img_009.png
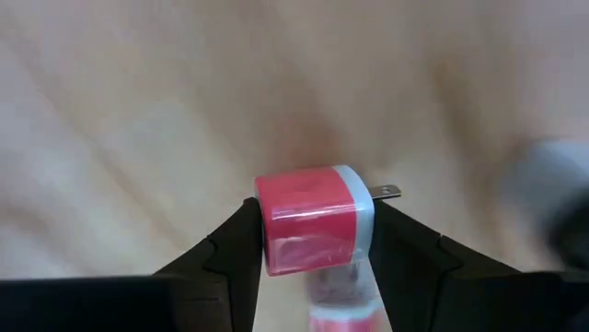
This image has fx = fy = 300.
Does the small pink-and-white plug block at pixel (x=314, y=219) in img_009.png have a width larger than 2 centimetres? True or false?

True.

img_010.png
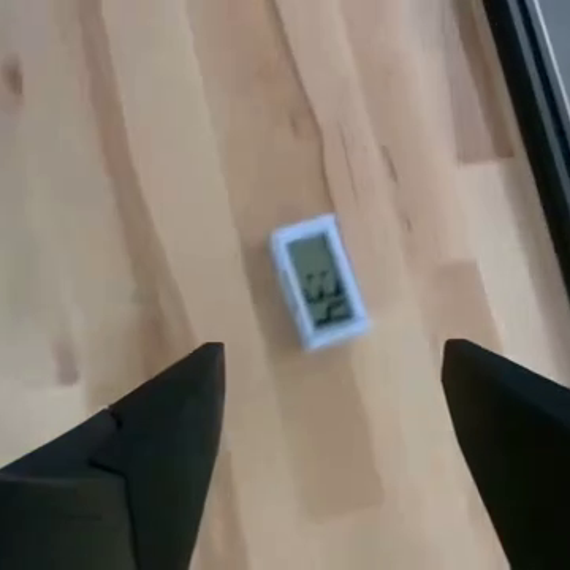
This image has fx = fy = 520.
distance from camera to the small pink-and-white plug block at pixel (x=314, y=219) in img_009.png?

Roughly 8.9 centimetres.

